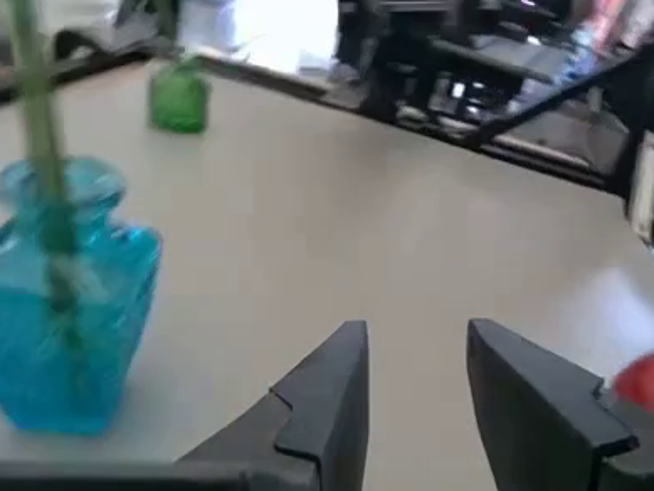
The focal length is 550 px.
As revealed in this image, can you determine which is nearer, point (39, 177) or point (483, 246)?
point (39, 177)

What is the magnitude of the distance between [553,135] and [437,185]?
11.14 inches

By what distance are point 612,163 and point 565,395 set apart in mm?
812

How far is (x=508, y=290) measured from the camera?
49.9 centimetres

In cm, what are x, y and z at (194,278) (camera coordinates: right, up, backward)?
(-9.5, -2.4, -39.9)

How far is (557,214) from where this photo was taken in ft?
2.29

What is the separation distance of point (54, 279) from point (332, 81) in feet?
2.28

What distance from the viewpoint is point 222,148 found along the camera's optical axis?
1.978ft

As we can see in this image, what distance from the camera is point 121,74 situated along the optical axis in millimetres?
715

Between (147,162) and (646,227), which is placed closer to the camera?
(147,162)

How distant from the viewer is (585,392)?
0.07 meters

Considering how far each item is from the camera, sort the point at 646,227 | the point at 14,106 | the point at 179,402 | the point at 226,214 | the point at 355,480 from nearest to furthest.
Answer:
1. the point at 355,480
2. the point at 179,402
3. the point at 226,214
4. the point at 14,106
5. the point at 646,227

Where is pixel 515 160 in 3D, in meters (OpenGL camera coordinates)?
(0.292, 0.131, -0.827)

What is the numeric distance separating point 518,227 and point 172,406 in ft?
1.52

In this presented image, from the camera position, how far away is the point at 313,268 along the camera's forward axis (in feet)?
1.48

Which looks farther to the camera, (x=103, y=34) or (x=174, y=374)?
(x=103, y=34)

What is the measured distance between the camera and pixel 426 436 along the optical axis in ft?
1.06

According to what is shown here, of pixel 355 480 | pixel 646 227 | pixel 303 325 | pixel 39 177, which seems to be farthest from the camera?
pixel 646 227

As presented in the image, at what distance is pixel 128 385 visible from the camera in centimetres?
30.4

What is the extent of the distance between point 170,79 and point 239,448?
24.17 inches

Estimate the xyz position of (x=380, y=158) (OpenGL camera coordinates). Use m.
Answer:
(0.070, 0.111, -0.699)

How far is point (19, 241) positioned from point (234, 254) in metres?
0.21

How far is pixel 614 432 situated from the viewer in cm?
5.8
